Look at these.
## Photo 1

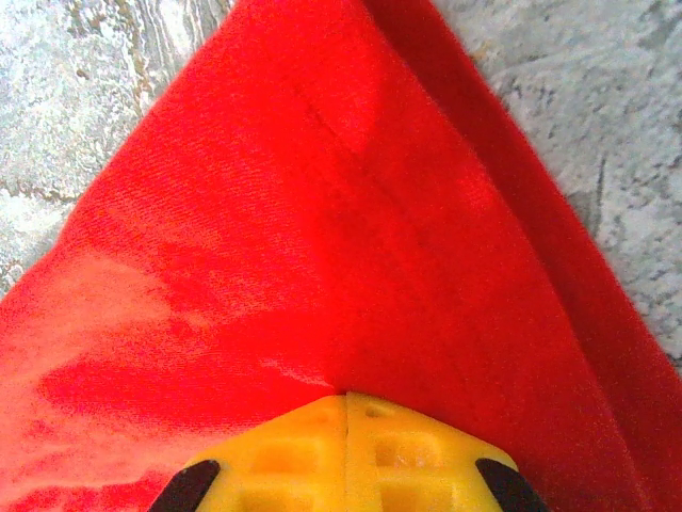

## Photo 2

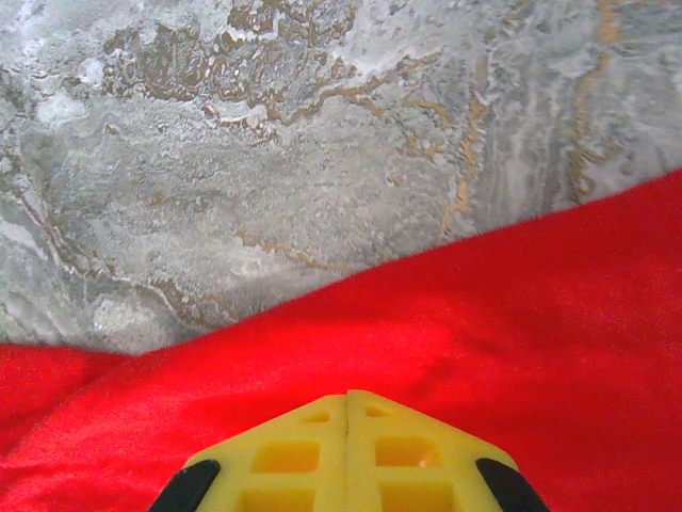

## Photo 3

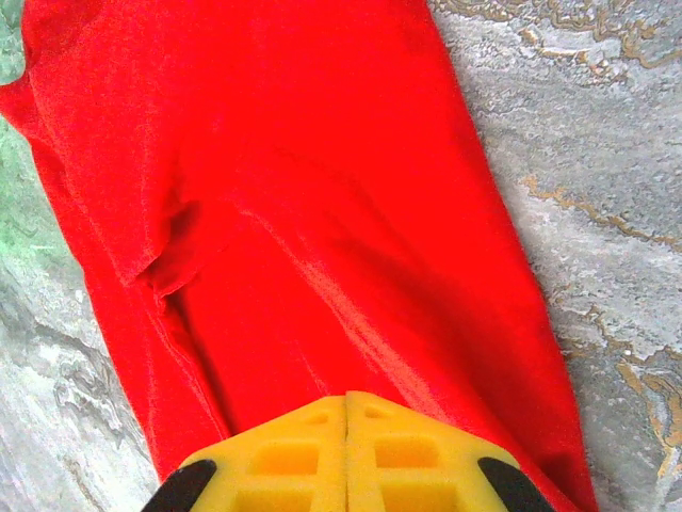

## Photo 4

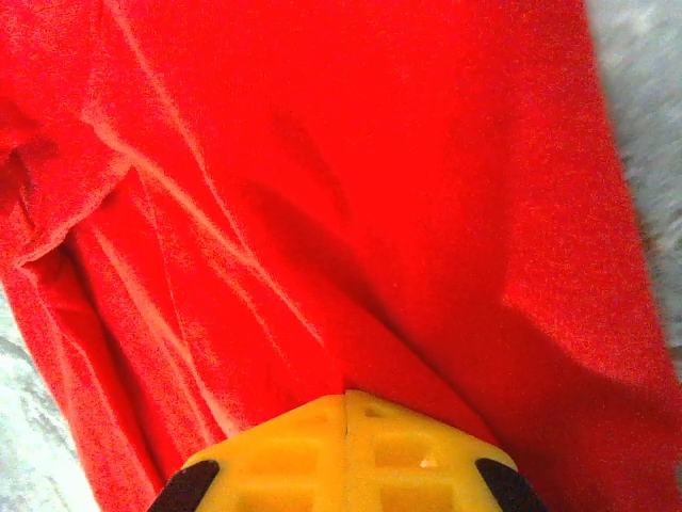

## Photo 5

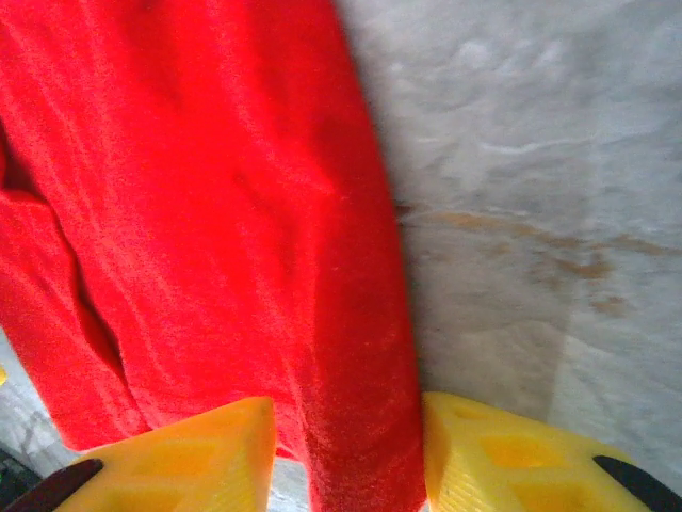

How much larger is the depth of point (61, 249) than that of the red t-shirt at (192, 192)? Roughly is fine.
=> 6 cm
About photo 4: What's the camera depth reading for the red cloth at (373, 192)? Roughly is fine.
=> 8 cm
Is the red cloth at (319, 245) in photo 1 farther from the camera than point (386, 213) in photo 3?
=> nope
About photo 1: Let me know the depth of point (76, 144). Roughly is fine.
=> 11 cm
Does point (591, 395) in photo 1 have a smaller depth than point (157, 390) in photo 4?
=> yep
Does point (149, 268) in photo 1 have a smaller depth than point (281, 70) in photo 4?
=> nope
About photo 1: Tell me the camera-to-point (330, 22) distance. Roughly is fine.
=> 6 cm
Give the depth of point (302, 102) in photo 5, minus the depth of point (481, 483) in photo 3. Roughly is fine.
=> 2 cm
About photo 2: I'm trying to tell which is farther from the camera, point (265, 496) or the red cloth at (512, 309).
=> the red cloth at (512, 309)
